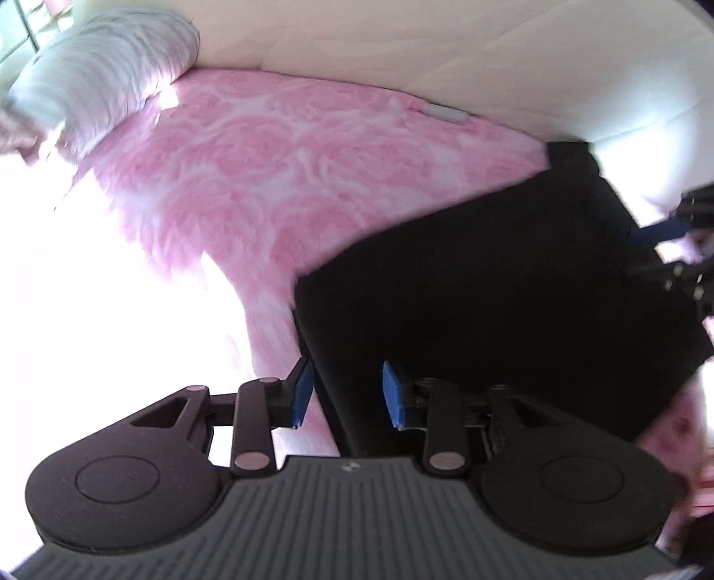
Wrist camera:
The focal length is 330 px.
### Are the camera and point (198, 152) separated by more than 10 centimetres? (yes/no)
Yes

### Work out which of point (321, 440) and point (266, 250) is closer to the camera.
Point (321, 440)

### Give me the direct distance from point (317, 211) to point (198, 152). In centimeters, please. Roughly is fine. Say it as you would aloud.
Eighteen centimetres

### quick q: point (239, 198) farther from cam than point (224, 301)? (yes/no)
Yes

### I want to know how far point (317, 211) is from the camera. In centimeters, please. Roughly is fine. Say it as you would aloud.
Twenty-eight centimetres

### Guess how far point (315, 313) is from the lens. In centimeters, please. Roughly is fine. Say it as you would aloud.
Nineteen centimetres

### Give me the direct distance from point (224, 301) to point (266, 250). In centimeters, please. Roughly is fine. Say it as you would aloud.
Five centimetres

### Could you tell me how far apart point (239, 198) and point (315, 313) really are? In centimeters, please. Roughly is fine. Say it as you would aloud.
Seventeen centimetres

